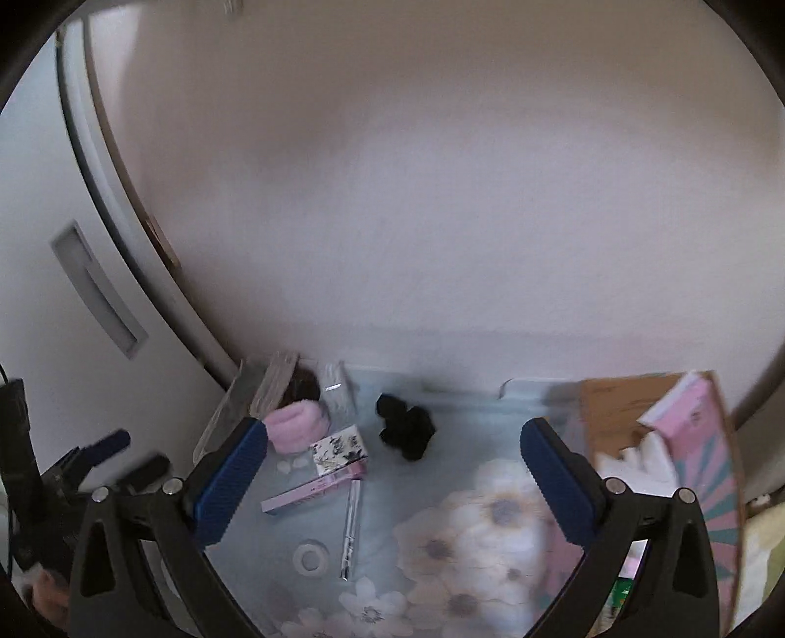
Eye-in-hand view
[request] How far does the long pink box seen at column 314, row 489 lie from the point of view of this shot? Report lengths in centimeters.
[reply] 30.5 centimeters.
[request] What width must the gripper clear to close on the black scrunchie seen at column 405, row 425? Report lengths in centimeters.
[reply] 7.1 centimeters.
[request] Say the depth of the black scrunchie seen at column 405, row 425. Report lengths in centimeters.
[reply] 32.8 centimeters.
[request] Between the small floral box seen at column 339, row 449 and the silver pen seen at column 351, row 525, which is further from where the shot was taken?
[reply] The small floral box.
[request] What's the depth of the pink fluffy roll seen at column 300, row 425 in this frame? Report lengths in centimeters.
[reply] 34.8 centimeters.
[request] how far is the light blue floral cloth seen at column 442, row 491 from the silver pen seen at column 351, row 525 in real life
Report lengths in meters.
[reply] 0.106 meters.
